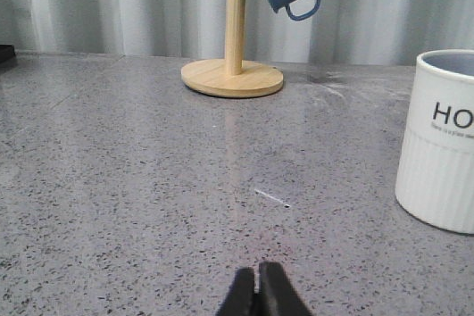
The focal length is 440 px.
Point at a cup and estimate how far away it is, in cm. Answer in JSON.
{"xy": [469, 159], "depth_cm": 25.0}
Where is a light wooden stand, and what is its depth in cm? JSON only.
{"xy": [229, 77], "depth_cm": 52.9}
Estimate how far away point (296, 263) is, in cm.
24.4
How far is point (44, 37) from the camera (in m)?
0.680
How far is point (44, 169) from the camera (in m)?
0.330
